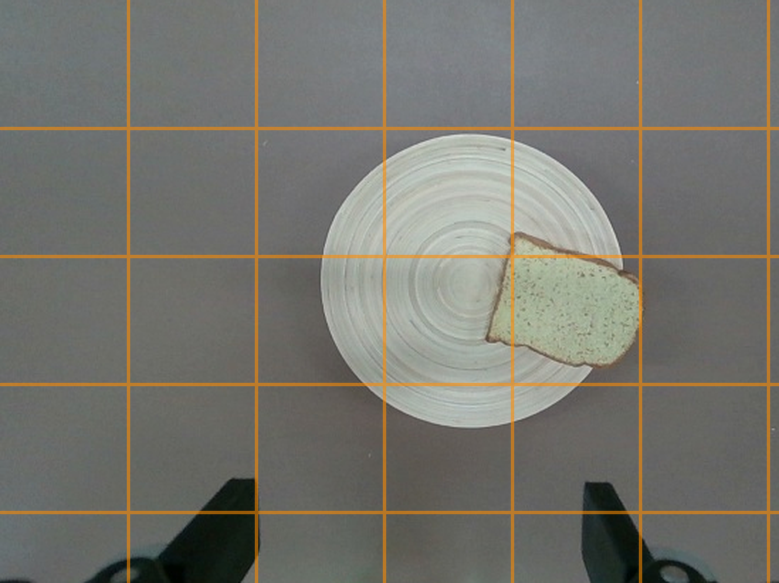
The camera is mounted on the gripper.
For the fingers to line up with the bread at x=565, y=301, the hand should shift 11 cm to the right.
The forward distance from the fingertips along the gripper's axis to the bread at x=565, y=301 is 38 cm.
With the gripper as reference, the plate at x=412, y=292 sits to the left.
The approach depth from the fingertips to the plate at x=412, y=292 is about 41 cm.
